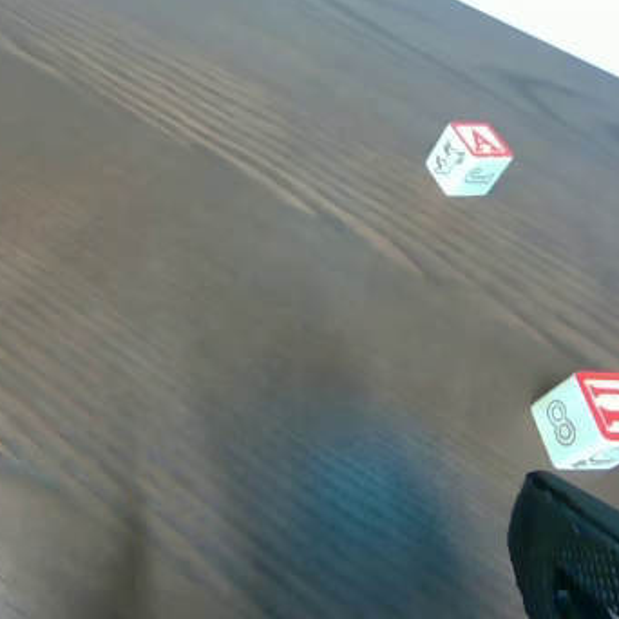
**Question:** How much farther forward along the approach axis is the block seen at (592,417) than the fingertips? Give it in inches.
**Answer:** about 4.5 in

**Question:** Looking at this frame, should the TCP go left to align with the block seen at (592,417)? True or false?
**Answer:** false

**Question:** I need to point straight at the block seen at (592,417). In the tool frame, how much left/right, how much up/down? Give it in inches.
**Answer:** 5.5 in right, then 2.9 in down

